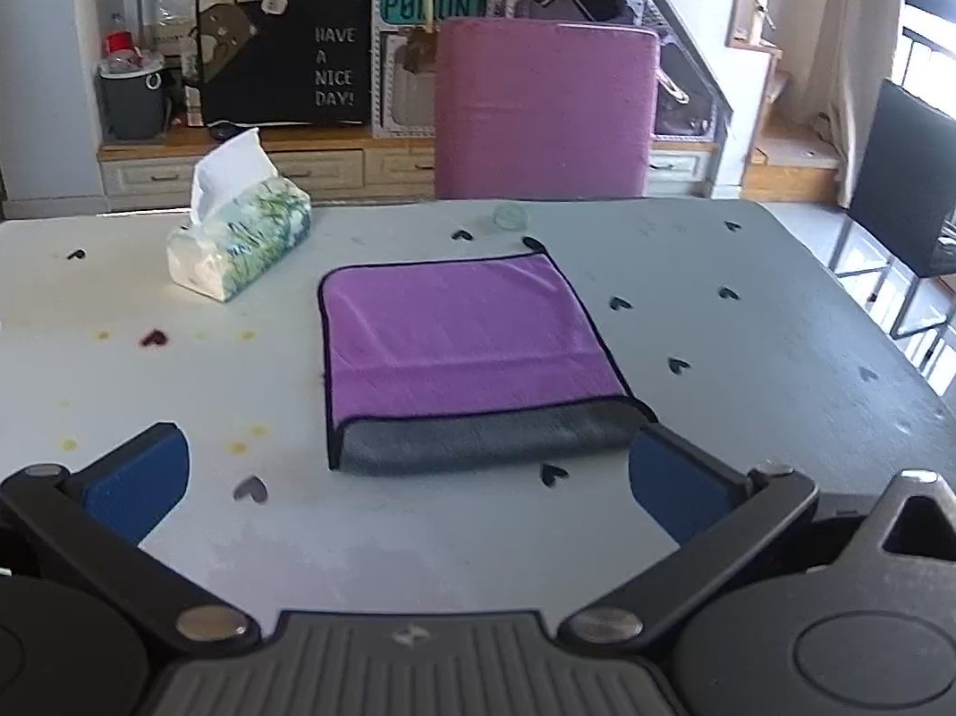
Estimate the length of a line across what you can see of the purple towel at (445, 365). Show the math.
True span ≈ 28.9 cm
Edge pixels: (323, 377), (608, 351)
Apparent span = √((608 - 323)² + (377 - 351)²) = 286 px
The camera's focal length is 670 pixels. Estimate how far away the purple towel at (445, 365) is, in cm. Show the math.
Depth = focal length · true span / apparent span = 670 · 28.9 / 286 = 67.7 cm
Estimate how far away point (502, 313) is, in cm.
71.2
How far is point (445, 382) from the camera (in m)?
0.623
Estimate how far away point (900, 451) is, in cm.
53.4
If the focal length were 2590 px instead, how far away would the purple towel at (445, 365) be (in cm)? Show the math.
Depth = focal length · true span / apparent span = 2590 · 28.9 / 286 = 261.7 cm
